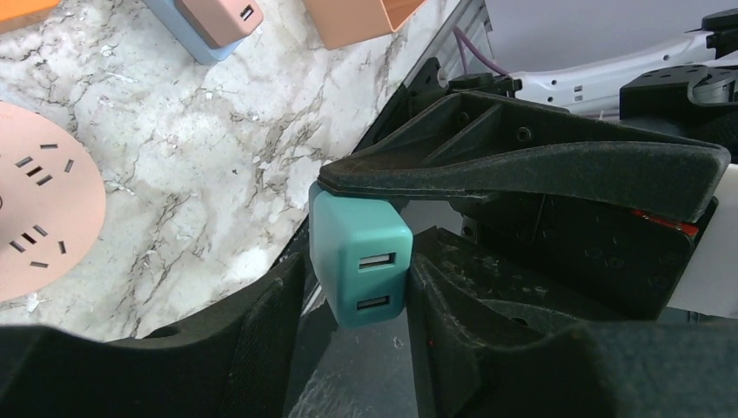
Operator: Would the plug make it through a 18 mm-wide passage?
Robot: no
